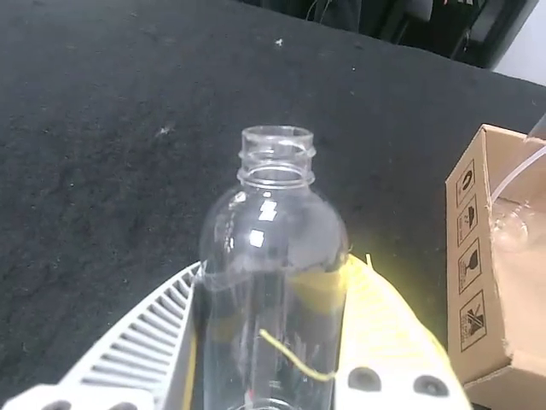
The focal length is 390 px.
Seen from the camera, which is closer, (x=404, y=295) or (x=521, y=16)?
(x=404, y=295)

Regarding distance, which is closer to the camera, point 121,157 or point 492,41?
point 121,157

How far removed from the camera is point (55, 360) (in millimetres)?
182

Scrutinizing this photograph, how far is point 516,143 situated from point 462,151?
0.226 ft

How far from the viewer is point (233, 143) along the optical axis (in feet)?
0.934

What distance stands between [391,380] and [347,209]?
18.7 cm

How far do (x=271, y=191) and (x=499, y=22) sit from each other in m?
1.625

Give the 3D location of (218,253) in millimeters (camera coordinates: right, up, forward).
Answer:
(-12, -15, 107)

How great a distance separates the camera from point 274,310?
0.100 meters

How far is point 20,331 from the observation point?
0.187 m

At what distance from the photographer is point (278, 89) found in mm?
331

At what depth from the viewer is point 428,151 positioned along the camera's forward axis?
0.304 metres

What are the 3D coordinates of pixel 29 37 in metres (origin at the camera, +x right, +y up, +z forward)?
(-0.205, 0.143, 0.340)

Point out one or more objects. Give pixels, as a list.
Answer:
- clear bottle (271, 248)

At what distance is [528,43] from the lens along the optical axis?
1.333m

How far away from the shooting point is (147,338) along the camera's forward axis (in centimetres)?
9.1

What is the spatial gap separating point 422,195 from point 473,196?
45 mm

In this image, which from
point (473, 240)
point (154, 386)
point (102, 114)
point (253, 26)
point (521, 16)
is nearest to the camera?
point (154, 386)
